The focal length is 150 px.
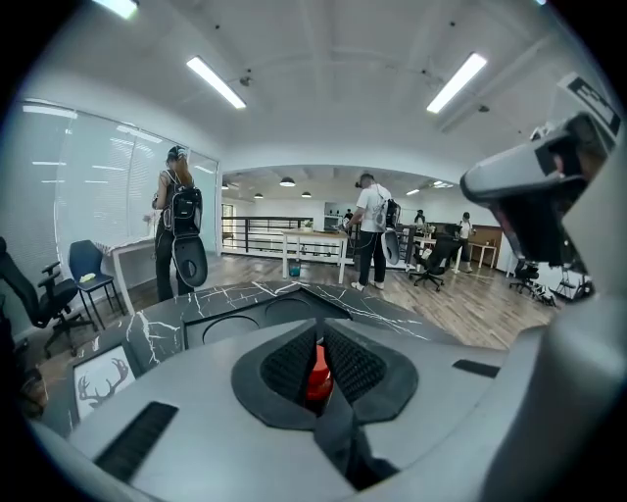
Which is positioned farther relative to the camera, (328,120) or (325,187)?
(325,187)

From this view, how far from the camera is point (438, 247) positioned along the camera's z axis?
1.858 meters

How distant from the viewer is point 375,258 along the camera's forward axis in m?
2.081

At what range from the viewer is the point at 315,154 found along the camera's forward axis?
9.142 ft

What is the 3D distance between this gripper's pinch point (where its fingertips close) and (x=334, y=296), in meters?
0.352

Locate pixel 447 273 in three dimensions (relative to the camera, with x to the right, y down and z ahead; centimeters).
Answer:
(310.5, 57.2, 285.3)

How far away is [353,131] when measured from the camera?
2.599m

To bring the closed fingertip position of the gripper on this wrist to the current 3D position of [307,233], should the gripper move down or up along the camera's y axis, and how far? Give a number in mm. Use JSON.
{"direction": "up", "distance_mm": 276}

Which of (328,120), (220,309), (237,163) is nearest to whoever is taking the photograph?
(220,309)

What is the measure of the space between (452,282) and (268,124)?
17.057 feet

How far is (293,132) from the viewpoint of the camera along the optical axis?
2.724 meters

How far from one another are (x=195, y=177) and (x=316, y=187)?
11.488ft

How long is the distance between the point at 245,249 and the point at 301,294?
3671mm

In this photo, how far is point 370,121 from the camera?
249.5 cm

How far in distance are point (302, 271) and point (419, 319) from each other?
96.03 inches

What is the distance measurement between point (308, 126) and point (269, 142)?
2.994ft

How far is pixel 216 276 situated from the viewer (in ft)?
6.858

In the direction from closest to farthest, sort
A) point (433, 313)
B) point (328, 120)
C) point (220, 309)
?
1. point (220, 309)
2. point (433, 313)
3. point (328, 120)

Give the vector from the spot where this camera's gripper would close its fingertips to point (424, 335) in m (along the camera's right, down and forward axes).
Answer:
(0.231, 0.140, 0.150)

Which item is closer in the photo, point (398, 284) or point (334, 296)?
point (334, 296)

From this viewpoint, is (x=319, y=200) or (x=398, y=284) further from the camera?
(x=319, y=200)

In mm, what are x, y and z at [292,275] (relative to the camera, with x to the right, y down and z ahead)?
(-414, 429, 2413)

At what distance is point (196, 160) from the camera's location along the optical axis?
2.264 meters

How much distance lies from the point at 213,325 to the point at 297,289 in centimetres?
26.2

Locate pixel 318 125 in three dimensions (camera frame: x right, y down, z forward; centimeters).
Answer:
(3.1, -265.3, 264.2)

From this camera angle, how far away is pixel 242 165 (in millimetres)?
2973

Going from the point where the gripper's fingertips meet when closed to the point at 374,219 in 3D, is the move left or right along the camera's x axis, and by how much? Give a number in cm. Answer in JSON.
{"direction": "right", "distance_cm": 73.0}
